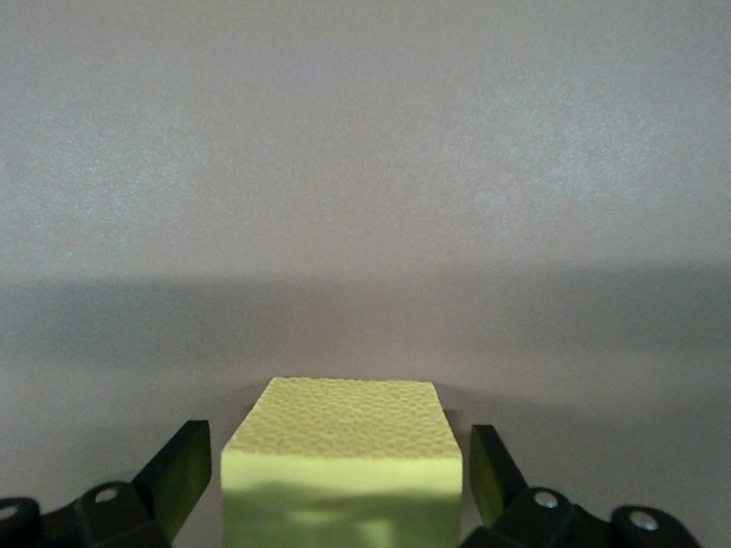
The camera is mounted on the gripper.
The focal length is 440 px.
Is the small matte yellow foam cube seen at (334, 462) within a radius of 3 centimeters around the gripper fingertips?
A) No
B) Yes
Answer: A
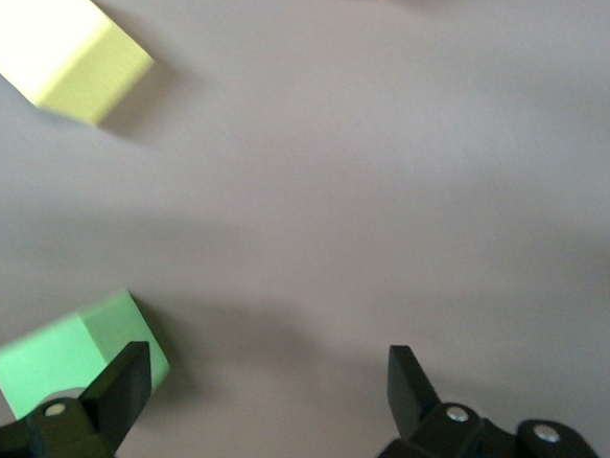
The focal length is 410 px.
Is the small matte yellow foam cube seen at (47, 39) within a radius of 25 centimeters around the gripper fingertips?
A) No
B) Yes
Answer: B
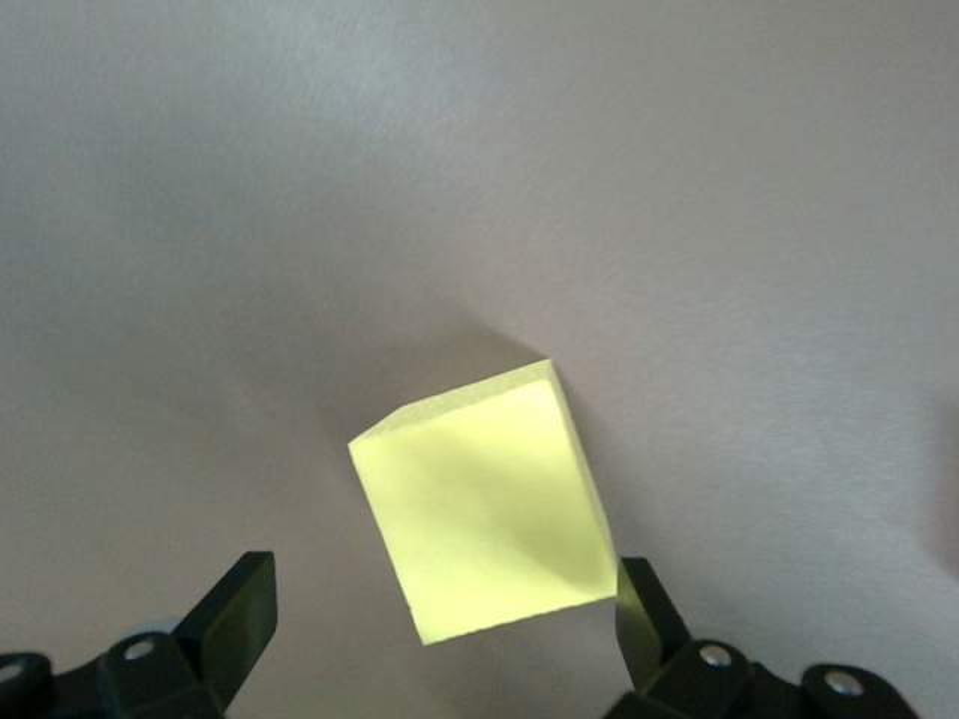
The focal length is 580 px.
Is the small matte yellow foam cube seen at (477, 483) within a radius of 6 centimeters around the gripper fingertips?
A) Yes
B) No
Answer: A
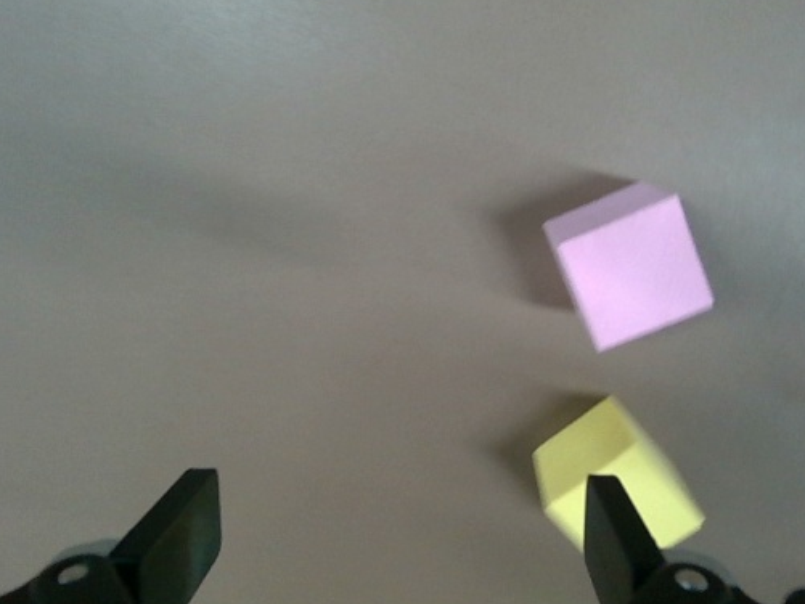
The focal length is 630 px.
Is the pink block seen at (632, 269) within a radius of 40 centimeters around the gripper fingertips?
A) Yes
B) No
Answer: A
